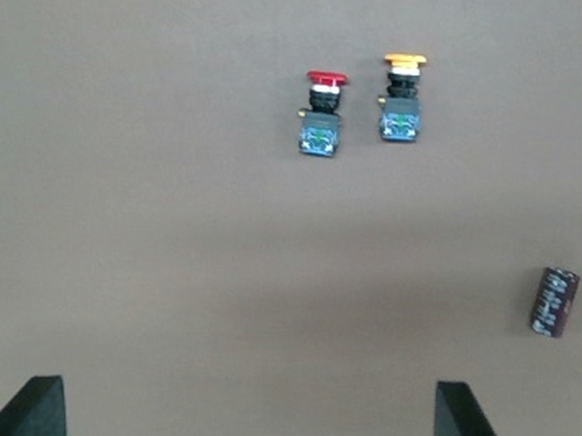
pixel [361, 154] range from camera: 61.9 cm
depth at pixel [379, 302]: 64.3 cm
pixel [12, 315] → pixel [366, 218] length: 38.7 cm
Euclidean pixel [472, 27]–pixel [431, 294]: 26.3 cm
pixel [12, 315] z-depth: 68.3 cm
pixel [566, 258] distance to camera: 61.8 cm
